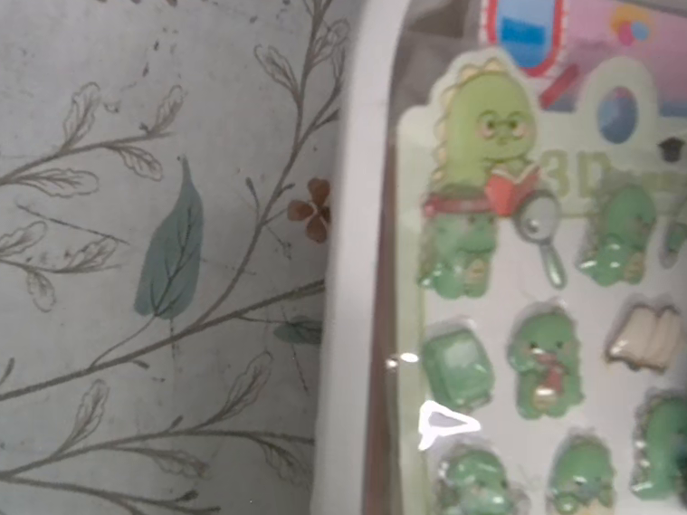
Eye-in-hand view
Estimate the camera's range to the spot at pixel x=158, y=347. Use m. 0.138m
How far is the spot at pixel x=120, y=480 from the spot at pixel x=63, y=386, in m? 0.024m
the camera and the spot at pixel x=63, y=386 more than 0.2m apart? no
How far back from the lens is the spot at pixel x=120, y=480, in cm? 13.4cm
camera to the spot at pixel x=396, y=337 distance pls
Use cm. 11.0cm
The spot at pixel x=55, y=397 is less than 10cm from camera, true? no
